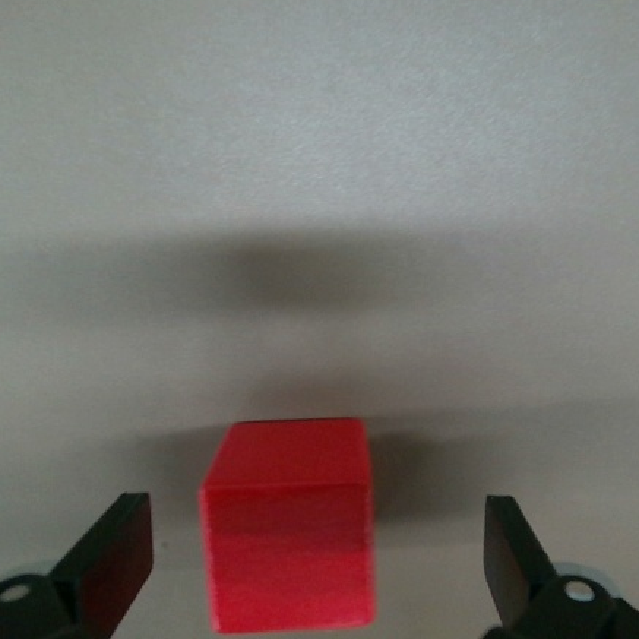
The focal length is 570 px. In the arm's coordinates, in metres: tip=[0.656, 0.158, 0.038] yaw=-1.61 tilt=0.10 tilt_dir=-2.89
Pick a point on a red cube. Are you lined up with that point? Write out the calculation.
Red cube: at (287, 489)
Spot straight below the gripper: (319, 508)
Gap right in the picture: about -0.009 m
Gap up in the picture: about 0.006 m
Picture right, in the arm's axes = (cos(yaw), sin(yaw)) = (cos(-1.61), sin(-1.61)) = (-0.039, -0.999)
Picture up, in the arm's axes = (-sin(yaw), cos(yaw)) = (0.999, -0.039)
Move = gap right * picture right + gap up * picture up = -0.009 * (-0.039, -0.999) + 0.006 * (0.999, -0.039) = (0.006, 0.009) m
Target = tip + move = (0.656, 0.158) + (0.006, 0.009) = (0.662, 0.167) m
Distance to move = sqrt(0.006^2 + 0.009^2) = 0.011 m
Lined up (within 0.02 m)? 0.011 < 0.02, so yes
